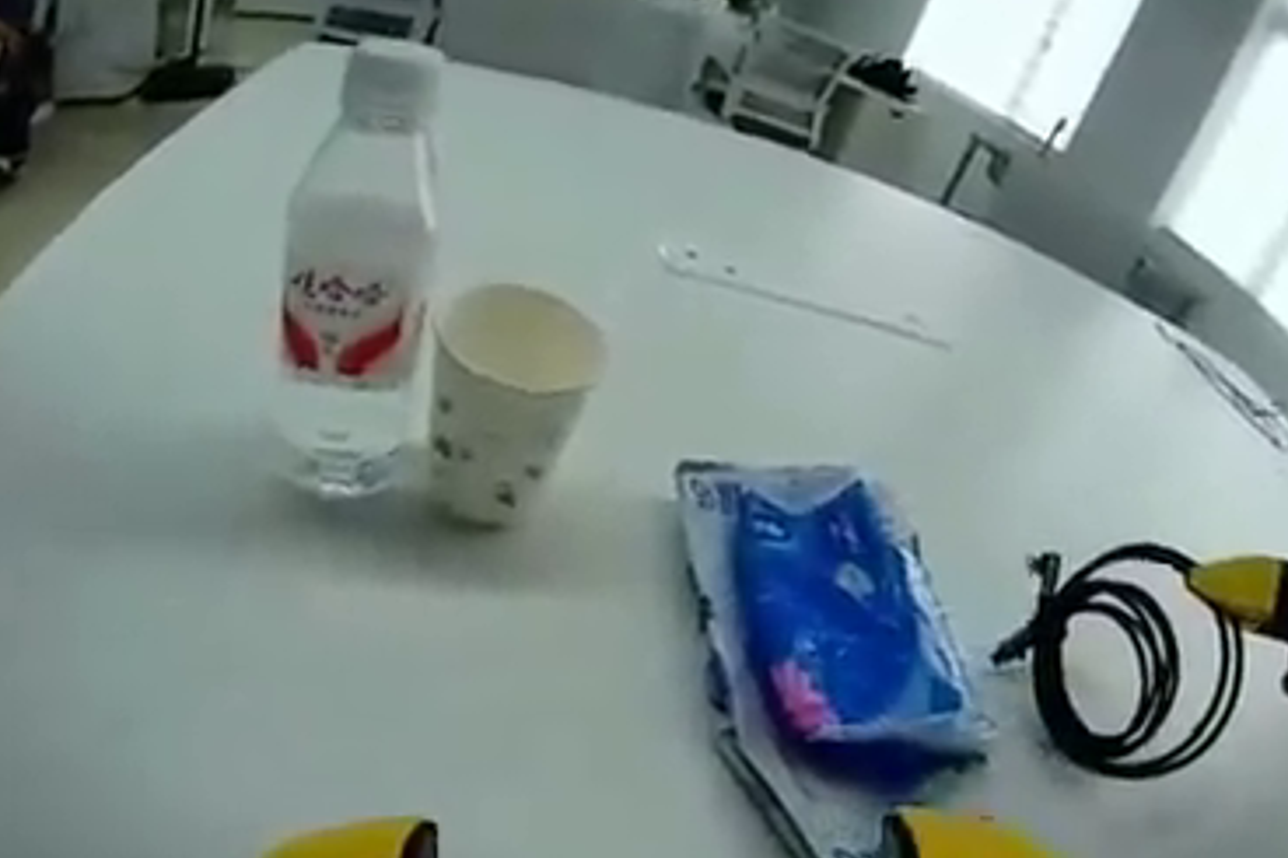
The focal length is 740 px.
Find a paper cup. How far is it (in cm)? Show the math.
Location: (519, 351)
Opposite edges: (503, 523), (526, 289)
Size in pixels = sqrt((526 - 503)^2 + (523 - 289)^2) = 235 px
Physical size ≈ 9.6 cm
Depth = focal length * physical size / size in pixels = 740 * 9.6 / 235 = 30.2 cm
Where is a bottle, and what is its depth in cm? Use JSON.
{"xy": [365, 208], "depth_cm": 20.5}
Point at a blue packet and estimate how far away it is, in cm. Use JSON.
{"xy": [845, 639], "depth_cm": 28.6}
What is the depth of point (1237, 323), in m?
2.042
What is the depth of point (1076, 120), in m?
2.702
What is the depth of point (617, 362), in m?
0.428
